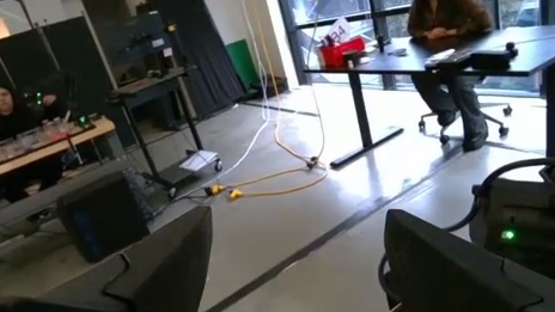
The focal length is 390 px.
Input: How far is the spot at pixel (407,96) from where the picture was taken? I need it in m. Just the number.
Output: 3.961
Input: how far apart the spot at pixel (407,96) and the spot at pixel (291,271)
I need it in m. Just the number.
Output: 2.589
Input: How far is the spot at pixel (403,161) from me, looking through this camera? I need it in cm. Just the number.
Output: 284.4
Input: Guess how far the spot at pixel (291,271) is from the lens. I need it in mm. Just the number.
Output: 2035
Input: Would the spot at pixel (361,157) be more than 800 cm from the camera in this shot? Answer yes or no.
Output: no
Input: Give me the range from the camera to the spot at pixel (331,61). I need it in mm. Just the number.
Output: 2619
